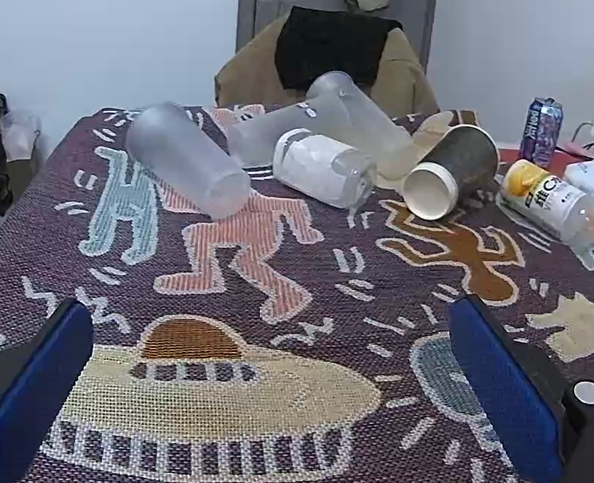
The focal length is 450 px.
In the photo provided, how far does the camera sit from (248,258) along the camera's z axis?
40.0 cm

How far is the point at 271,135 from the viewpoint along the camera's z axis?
564mm

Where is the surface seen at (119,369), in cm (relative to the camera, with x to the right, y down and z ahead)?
(-11.5, 8.8, 27.1)

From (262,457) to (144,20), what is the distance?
1.797 metres

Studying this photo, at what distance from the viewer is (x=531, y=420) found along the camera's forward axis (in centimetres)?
7.5

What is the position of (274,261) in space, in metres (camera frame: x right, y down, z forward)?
(-0.020, 0.018, 0.401)

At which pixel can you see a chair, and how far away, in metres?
[247,72], 1.157 metres

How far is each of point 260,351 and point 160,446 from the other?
0.324 ft

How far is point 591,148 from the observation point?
0.795 m

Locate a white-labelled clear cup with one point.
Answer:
(324, 167)

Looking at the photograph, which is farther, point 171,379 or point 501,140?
point 501,140

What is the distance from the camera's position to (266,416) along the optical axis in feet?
0.849

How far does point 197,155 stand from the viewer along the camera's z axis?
448mm

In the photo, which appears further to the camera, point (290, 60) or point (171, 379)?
point (290, 60)

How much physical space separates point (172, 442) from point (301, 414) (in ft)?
0.261

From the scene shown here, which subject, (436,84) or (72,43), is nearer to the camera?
(72,43)

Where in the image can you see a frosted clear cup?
(188, 169)

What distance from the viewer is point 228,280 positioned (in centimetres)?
36.8

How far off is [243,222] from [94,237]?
5.87 inches

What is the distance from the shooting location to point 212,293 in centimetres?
35.3
